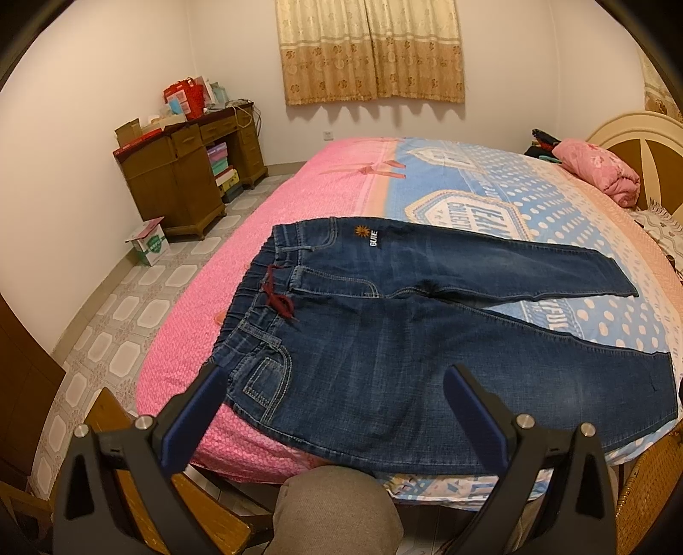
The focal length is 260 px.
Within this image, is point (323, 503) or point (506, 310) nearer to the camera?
point (323, 503)

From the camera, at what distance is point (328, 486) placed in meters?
0.197

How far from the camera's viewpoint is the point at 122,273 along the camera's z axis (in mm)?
1330

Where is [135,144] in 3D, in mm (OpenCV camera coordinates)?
(-1221, -892, 1061)

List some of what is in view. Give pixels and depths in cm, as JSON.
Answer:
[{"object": "wooden desk", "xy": [188, 170], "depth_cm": 128.4}, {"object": "dark red drawstring", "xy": [279, 301], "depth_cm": 34.6}, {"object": "bed", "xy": [261, 236], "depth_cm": 50.6}, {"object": "small box", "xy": [149, 243], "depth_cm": 133.5}]

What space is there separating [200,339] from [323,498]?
0.902 feet

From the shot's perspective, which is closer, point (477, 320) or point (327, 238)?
point (477, 320)

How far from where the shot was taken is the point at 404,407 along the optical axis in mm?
243

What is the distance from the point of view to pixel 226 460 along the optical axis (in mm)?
255

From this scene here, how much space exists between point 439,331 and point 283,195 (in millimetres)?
550

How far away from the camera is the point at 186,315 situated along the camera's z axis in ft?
1.284

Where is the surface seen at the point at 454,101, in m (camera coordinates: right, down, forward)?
(0.929, -1.461, 1.474)

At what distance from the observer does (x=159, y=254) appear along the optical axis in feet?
4.687

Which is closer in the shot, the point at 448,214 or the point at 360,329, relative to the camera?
the point at 360,329

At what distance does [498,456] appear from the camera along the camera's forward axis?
2.17 inches

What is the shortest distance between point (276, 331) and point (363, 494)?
218 millimetres

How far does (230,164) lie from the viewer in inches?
74.34

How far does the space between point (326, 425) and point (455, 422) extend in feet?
0.446
